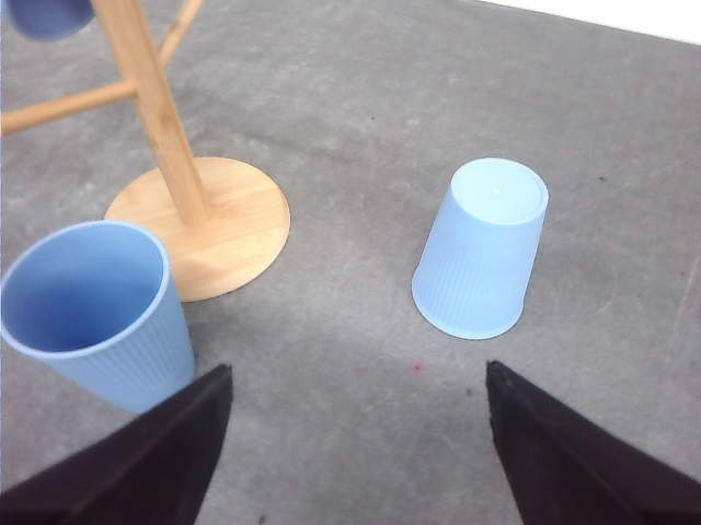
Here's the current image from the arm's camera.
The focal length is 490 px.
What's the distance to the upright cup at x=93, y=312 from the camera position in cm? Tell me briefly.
Looks like 30.6 cm.
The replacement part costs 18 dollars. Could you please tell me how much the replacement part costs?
The replacement part costs 18 dollars.
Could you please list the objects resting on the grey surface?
Two blue cups and a wooden stand
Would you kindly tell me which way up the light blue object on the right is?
Upside down
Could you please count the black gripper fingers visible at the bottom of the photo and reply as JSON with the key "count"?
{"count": 2}
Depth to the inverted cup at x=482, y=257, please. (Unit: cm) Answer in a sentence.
I'd estimate 29.8 cm.
